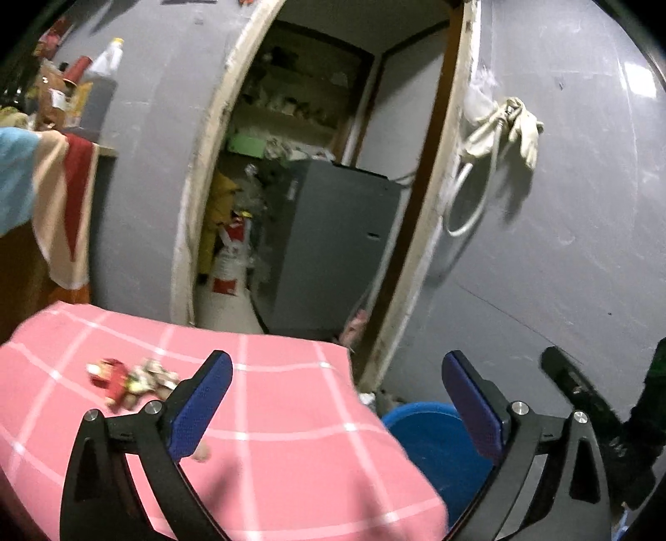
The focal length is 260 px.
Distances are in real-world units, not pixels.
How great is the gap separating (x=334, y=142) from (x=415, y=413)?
187.8 cm

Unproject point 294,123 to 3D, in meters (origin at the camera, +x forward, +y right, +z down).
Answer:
(1.609, -0.297, -1.152)

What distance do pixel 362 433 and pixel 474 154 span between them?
2.431ft

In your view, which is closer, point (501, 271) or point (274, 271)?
point (501, 271)

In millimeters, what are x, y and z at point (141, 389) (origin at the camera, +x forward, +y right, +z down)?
(175, -184, 104)

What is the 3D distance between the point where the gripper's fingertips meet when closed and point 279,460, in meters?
0.136

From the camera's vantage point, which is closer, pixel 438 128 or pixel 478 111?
pixel 478 111

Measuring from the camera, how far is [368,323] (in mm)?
1019

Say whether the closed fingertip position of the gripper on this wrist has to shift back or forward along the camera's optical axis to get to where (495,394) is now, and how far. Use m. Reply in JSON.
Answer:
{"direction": "back", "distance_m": 0.061}

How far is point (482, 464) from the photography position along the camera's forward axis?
0.319 meters

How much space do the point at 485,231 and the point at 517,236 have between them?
12.3 centimetres

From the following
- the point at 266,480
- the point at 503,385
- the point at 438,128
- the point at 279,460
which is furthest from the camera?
the point at 438,128

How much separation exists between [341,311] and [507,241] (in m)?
0.824

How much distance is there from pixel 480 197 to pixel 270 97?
1.590 meters

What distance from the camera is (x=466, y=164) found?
2.026 feet

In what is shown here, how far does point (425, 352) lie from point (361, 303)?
1.475 feet

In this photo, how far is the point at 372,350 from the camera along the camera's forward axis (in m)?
0.967

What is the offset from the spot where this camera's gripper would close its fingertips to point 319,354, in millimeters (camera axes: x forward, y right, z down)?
(203, -21, 65)

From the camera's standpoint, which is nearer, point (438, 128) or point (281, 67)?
point (438, 128)

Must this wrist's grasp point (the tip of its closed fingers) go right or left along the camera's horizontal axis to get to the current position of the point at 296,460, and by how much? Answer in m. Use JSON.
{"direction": "left", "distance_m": 0.033}

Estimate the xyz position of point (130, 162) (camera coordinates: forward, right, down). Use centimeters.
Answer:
(39.8, -47.0, -27.2)

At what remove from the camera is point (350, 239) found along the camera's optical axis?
112.2 cm

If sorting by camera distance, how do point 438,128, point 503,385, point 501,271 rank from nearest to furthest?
point 503,385, point 501,271, point 438,128

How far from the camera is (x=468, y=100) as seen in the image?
0.610 metres

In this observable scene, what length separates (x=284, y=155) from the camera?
5.216 ft

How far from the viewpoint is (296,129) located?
5.356 feet

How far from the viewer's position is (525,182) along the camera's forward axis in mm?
577
